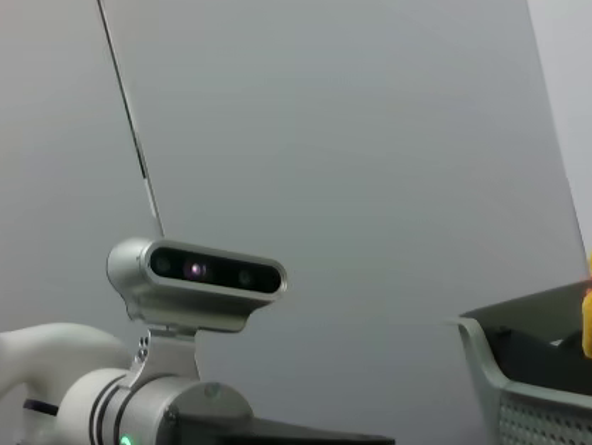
[request] What depth would a depth sensor at the camera report for the surface at (288, 24) (centimetres)? Round it. Answer in a sentence.
[reply] It's 78 centimetres away.
[request] The surface at (503, 165) — depth (centimetres)? Round it. Tell me briefly.
[reply] Close to 83 centimetres.
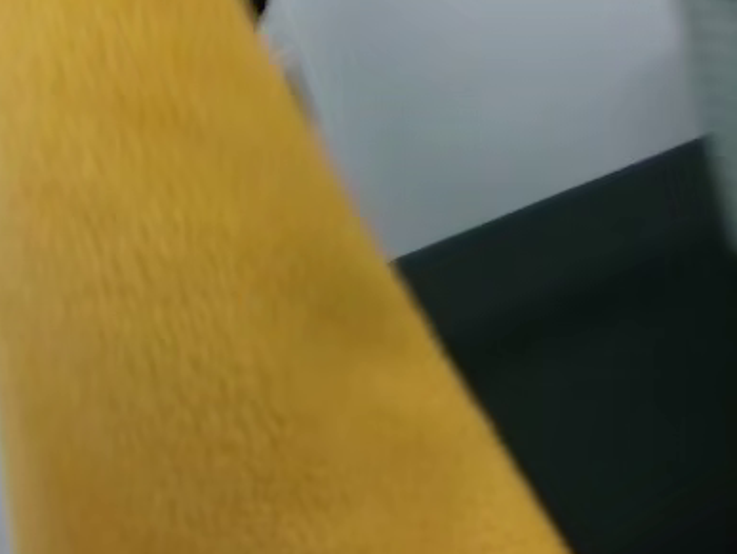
[request] What depth would a depth sensor at the camera report for the surface at (696, 450) (centimetres)? Round it. Answer in a sentence.
[reply] It's 46 centimetres away.
[request] The surface at (705, 324) — depth (centimetres)? Round it. Tell me briefly.
[reply] Close to 56 centimetres.
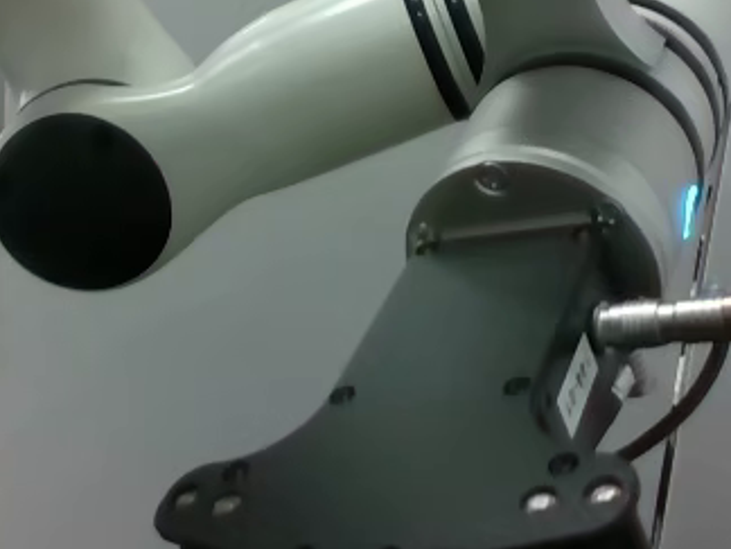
[request] What depth would a depth sensor at the camera report for the surface at (82, 84) (centimetres)? Round it. Answer in a sentence.
[reply] It's 47 centimetres away.
[request] The surface at (5, 360) — depth (centimetres)? Round it. Tell me briefly.
[reply] Close to 79 centimetres.
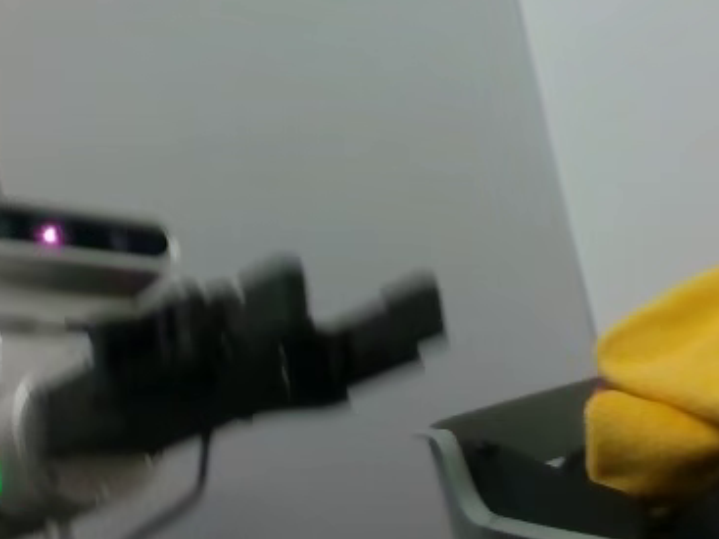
[request] What depth would a depth sensor at the camera report for the surface at (461, 436) (centimetres)? Round it. Answer in a sentence.
[reply] It's 61 centimetres away.
[request] The surface at (590, 22) — depth (centimetres)? Round it. Tell me briefly.
[reply] Close to 82 centimetres.
